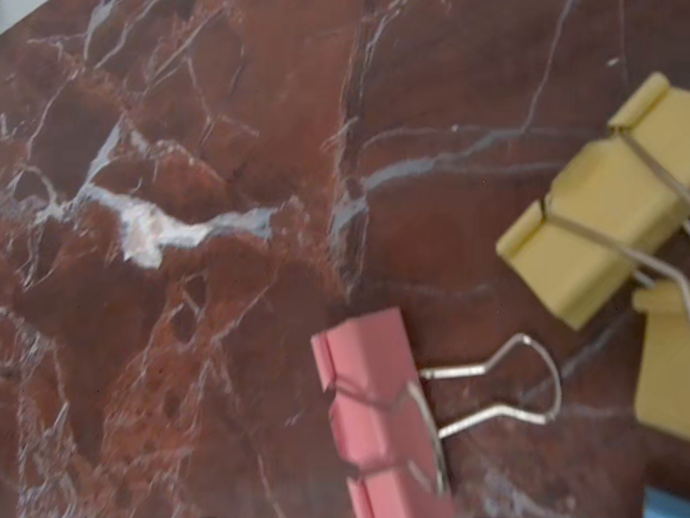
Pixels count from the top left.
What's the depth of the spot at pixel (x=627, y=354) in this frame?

About 12.5 cm.

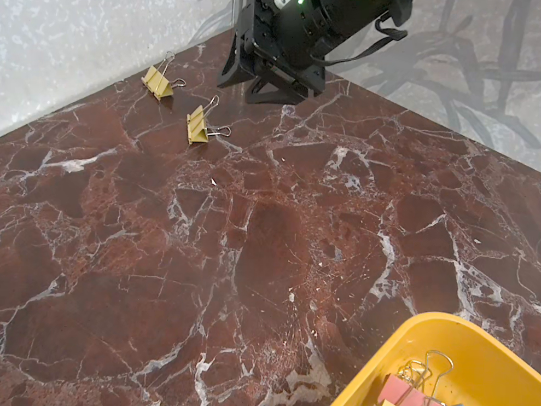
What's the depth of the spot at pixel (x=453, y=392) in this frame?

About 31.2 cm.

